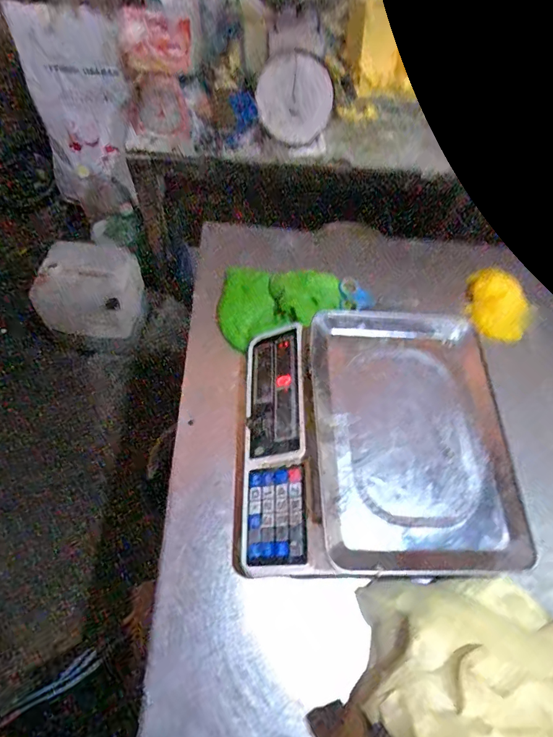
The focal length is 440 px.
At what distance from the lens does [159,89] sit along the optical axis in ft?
3.172

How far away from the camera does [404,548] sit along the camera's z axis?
1.535 feet

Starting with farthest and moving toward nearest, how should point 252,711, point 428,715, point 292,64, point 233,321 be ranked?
1. point 292,64
2. point 233,321
3. point 252,711
4. point 428,715

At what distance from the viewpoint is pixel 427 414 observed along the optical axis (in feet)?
1.811

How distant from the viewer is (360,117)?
1.112m

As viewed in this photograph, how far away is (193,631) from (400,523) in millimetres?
266

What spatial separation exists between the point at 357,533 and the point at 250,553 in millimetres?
129

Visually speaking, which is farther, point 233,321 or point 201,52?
point 201,52

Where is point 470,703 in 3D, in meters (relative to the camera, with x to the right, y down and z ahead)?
(0.192, 0.332, 0.432)

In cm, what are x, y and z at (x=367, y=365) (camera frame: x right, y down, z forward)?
(11.9, -0.4, 57.1)

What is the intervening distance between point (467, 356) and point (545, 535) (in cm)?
26.7

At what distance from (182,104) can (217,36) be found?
159 millimetres

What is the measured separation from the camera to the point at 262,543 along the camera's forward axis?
50.6 cm

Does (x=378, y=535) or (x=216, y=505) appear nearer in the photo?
(x=378, y=535)

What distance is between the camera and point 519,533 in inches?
19.20

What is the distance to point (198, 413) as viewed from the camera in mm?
625

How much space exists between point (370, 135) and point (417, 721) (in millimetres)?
1188

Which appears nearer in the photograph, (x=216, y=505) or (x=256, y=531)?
(x=256, y=531)

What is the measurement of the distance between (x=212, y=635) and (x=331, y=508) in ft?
0.660

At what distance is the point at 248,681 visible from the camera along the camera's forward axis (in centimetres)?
48.2

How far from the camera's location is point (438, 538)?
0.477 metres

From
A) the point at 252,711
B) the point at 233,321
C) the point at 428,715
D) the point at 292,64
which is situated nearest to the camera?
the point at 428,715

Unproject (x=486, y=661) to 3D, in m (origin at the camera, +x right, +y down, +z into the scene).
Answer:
(0.217, 0.303, 0.451)
